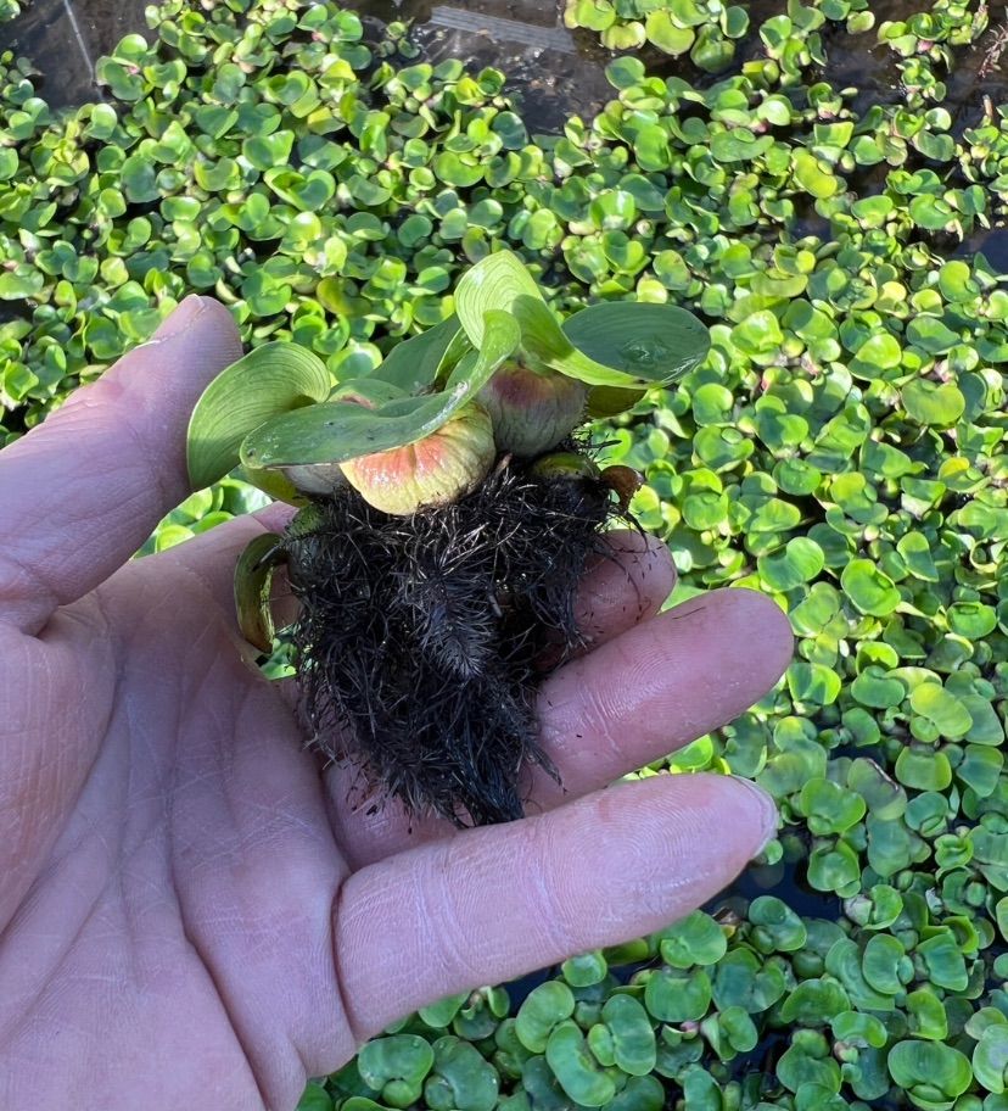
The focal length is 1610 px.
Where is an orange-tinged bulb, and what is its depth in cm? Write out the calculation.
Position in the image: (427, 465)
Endpoints: (360, 495), (492, 439)
Span in pixels = sqrt((492 - 360)^2 + (495 - 439)^2) = 143 px
Real span: about 1.9 cm
Distance from the camera = focal length * real span / span in pixels = 1610 * 1.9 / 143 = 21.4 cm
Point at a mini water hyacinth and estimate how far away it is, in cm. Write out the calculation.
Position in the image: (437, 524)
Endpoints: (369, 782), (515, 256)
Span in pixels = sqrt((515 - 369)^2 + (782 - 256)^2) = 546 px
Real span: about 7.4 cm
Distance from the camera = focal length * real span / span in pixels = 1610 * 7.4 / 546 = 21.8 cm
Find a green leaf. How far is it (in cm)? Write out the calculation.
Position in the image: (378, 422)
Endpoints: (251, 465), (516, 346)
Span in pixels = sqrt((516 - 251)^2 + (465 - 346)^2) = 290 px
Real span: about 3.6 cm
Distance from the camera = focal length * real span / span in pixels = 1610 * 3.6 / 290 = 20.0 cm
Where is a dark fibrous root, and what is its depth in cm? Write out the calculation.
Position in the image: (442, 634)
Endpoints: (376, 785), (515, 468)
Span in pixels = sqrt((515 - 376)^2 + (785 - 468)^2) = 346 px
Real span: about 4.8 cm
Distance from the camera = focal length * real span / span in pixels = 1610 * 4.8 / 346 = 22.3 cm
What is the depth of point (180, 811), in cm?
22.8
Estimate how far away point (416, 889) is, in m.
0.219
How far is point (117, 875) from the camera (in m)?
0.219
